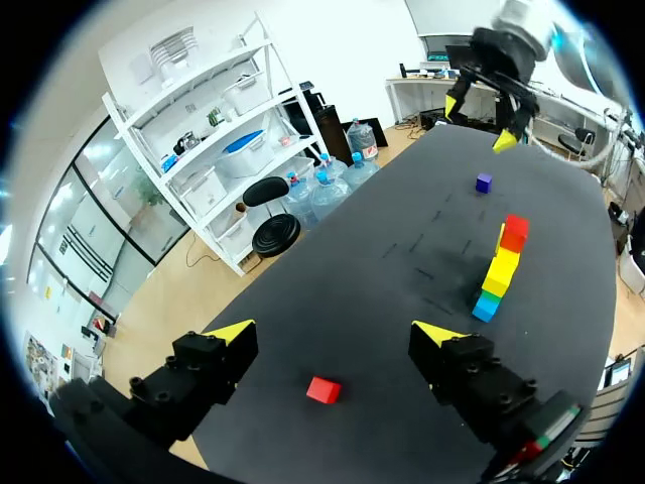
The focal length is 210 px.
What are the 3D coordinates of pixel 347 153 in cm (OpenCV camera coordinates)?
(14.7, -91.3, 195.2)

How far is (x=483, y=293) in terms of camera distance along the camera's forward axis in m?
0.211

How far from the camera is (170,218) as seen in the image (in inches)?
100.97

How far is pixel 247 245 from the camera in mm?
1531

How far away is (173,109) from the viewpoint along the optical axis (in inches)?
41.51

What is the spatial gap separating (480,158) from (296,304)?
59.5cm

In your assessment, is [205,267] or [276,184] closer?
[276,184]

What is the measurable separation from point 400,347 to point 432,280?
0.115 metres

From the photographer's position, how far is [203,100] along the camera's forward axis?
1.176 m

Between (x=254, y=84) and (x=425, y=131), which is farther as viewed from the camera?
(x=425, y=131)

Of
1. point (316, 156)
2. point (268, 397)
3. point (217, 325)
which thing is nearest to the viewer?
point (268, 397)

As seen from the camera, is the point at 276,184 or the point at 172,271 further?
the point at 172,271

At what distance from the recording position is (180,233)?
9.096 ft

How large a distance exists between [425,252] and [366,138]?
189.3 centimetres

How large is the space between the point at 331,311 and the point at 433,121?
2576 mm

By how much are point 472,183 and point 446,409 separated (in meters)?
0.458

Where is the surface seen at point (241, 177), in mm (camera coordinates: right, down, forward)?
(-670, -504, 1407)

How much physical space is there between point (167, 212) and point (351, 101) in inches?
118.00

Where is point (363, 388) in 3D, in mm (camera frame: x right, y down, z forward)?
(41, 189, 234)

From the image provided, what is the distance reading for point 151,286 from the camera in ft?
7.012

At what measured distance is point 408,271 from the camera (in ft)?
1.073

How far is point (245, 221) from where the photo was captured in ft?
4.673

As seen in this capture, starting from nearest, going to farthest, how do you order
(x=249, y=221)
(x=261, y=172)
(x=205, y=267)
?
1. (x=261, y=172)
2. (x=249, y=221)
3. (x=205, y=267)
